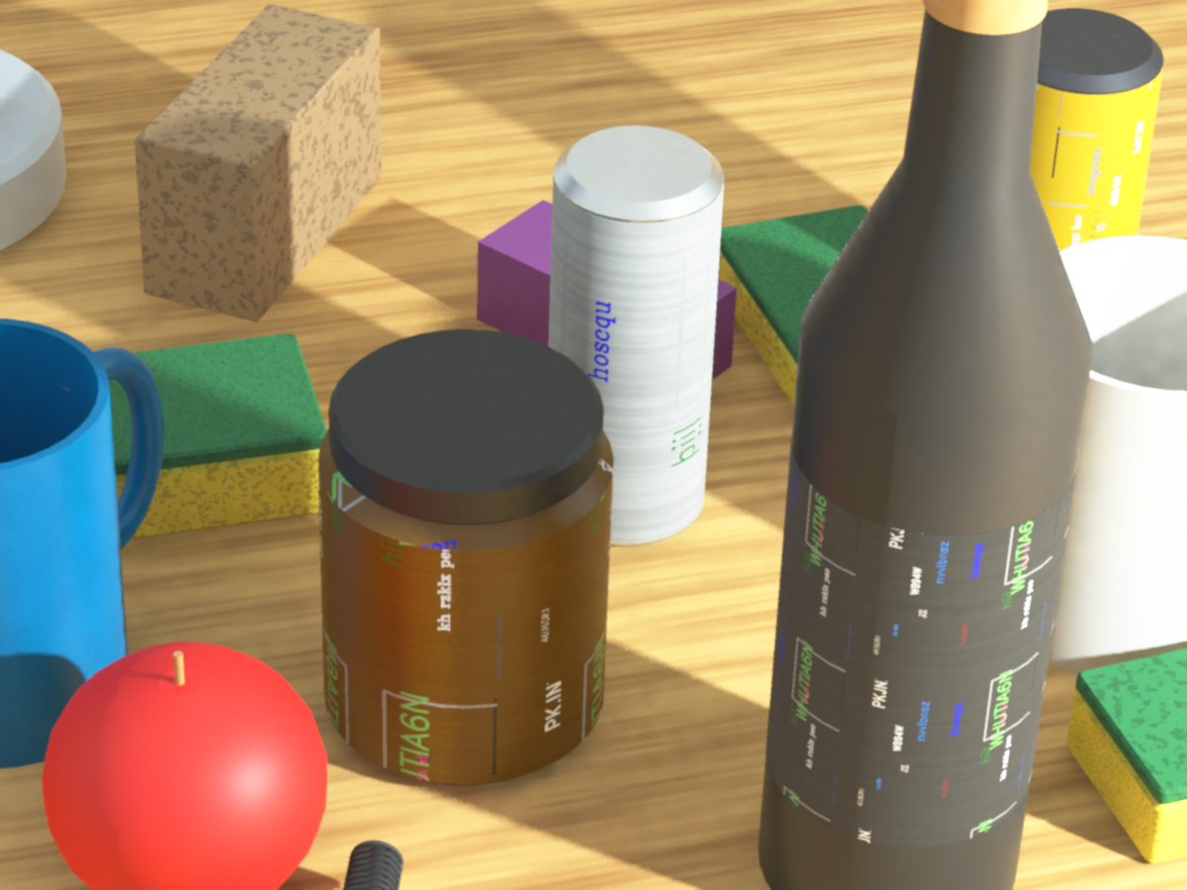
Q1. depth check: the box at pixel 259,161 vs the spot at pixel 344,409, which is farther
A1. box at pixel 259,161

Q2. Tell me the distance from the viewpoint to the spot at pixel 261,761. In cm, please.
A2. 89.5

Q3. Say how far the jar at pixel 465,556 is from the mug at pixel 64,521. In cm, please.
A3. 11.8

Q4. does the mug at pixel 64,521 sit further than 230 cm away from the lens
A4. nope

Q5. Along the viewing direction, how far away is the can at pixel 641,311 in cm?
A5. 101.5

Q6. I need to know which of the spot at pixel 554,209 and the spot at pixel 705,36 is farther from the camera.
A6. spot at pixel 705,36

